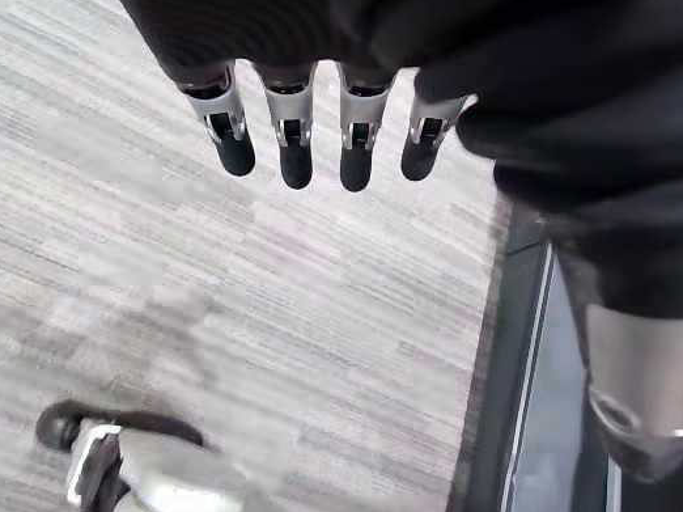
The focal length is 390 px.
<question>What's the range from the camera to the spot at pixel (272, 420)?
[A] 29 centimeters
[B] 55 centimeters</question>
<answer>B</answer>
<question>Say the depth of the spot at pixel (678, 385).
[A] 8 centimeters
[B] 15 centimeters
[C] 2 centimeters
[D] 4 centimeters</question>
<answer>A</answer>
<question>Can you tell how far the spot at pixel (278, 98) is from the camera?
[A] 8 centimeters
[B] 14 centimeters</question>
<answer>B</answer>
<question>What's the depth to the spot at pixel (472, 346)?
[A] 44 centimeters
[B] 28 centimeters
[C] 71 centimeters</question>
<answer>C</answer>
